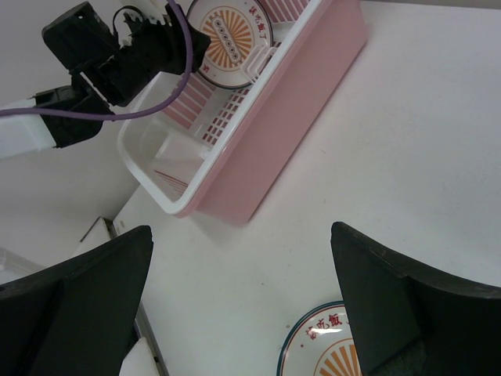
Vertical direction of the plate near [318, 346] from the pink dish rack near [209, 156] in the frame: down
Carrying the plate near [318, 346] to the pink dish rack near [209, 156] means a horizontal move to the left in the frame.
